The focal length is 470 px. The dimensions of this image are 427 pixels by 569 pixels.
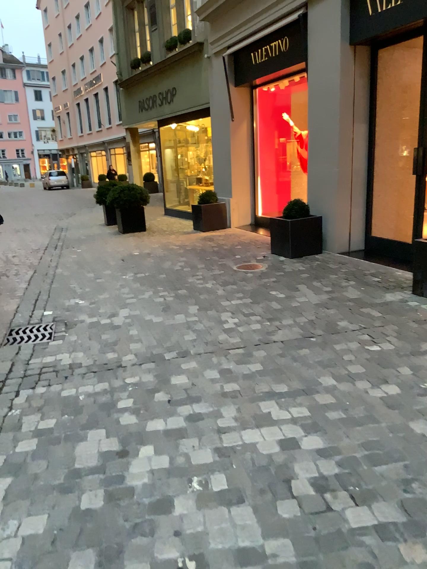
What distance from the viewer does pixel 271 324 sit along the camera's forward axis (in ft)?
12.3

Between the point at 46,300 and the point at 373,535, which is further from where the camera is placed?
the point at 46,300

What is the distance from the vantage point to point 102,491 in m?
1.92

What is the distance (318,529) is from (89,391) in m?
1.63

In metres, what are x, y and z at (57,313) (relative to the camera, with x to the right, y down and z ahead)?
(-1.45, 0.33, 4.42)

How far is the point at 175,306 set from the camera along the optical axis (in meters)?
4.35

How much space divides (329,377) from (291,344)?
57cm

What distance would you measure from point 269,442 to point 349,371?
2.96 feet

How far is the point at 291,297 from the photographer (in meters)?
4.40

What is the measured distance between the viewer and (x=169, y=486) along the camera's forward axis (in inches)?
75.8

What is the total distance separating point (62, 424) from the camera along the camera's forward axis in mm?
2469

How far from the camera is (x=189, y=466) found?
80.6 inches

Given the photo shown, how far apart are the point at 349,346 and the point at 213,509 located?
178 cm

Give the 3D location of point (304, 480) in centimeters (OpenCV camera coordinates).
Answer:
(37, 82, 192)

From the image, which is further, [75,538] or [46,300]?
[46,300]

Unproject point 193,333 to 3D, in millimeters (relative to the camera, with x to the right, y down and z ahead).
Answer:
(-148, 428, 3662)

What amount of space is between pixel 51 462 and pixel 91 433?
0.26 meters

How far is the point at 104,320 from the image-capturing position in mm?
4125

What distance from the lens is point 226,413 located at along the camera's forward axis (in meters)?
2.47

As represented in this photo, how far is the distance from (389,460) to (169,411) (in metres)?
1.12
